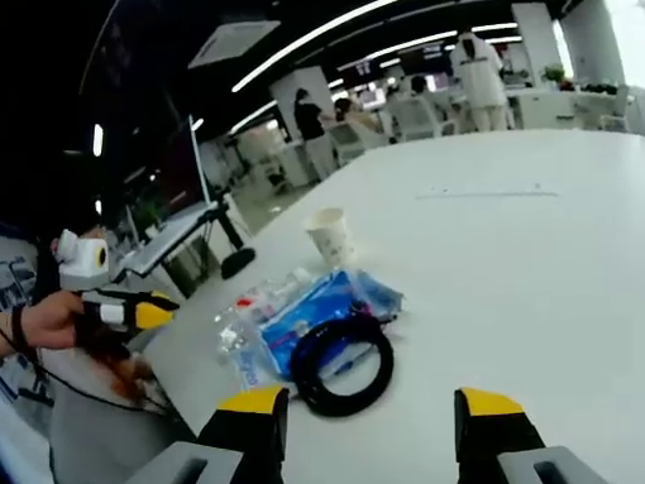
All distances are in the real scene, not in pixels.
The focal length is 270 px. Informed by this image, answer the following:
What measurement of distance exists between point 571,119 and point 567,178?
2.963 metres

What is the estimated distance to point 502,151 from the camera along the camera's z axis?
0.610 metres

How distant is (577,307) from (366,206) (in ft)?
1.596

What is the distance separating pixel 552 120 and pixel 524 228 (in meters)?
3.029

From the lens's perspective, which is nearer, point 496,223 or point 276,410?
point 276,410

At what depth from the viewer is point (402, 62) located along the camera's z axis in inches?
105.77

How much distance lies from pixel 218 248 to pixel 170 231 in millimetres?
1334

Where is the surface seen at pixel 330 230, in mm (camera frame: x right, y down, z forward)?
(12, -16, 384)

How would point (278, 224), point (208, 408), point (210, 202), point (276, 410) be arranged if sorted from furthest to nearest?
point (278, 224)
point (210, 202)
point (208, 408)
point (276, 410)

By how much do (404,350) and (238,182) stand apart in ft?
16.703

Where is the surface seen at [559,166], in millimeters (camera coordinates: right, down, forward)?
(528, -193, 415)

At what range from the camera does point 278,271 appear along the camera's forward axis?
51.0 cm

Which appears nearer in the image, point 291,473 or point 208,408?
point 291,473

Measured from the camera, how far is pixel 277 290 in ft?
1.220

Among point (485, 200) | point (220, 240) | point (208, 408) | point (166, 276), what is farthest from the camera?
point (220, 240)

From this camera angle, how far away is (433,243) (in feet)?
1.241

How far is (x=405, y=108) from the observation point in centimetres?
244.4

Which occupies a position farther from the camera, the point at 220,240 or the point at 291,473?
the point at 220,240

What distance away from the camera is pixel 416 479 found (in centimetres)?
13.0

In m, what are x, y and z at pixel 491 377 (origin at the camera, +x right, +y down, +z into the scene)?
(0.141, 0.115, 0.173)

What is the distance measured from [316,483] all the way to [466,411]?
0.175 meters

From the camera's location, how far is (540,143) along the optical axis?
570mm

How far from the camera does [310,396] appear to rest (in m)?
0.227
